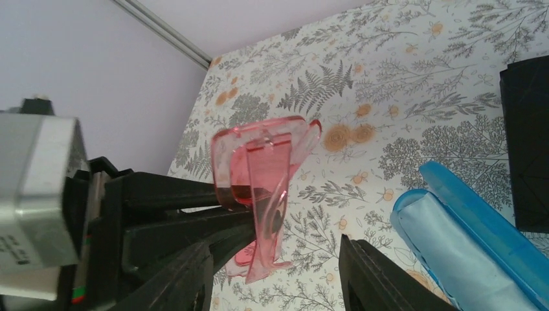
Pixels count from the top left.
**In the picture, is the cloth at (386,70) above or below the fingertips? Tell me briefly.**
The cloth at (386,70) appears above the fingertips in the picture.

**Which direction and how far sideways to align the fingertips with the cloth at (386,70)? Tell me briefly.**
Estimate: 15.2 cm to the right.

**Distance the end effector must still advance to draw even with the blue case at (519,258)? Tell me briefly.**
7.6 cm or so.

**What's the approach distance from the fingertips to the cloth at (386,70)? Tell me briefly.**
The cloth at (386,70) is 35.9 cm ahead.

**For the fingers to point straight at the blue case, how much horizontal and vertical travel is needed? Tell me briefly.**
16.6 cm to the right and 7.4 cm down.

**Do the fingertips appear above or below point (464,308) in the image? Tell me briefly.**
The fingertips appear above point (464,308) in the image.

